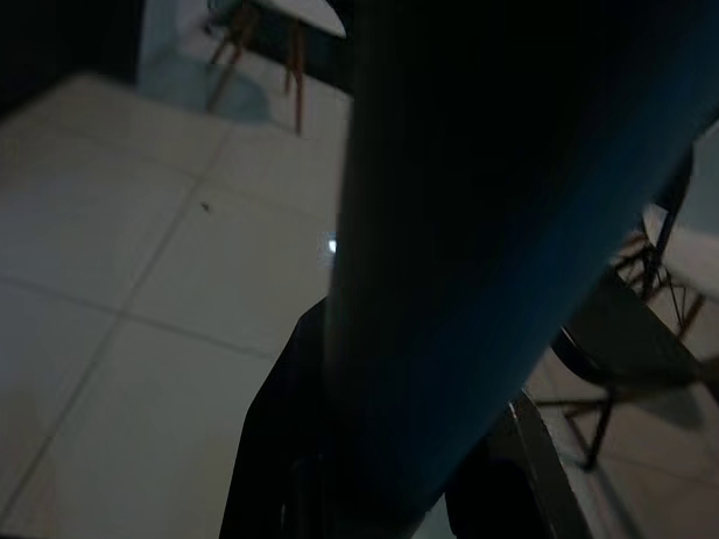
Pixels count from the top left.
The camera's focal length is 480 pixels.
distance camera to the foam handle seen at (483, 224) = 49 millimeters
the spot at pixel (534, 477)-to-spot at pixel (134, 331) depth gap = 841 millimeters
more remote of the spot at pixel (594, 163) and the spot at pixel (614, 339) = the spot at pixel (614, 339)
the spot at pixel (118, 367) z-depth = 847 millimeters
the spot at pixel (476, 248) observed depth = 50 millimeters
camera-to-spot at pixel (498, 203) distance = 48 millimeters
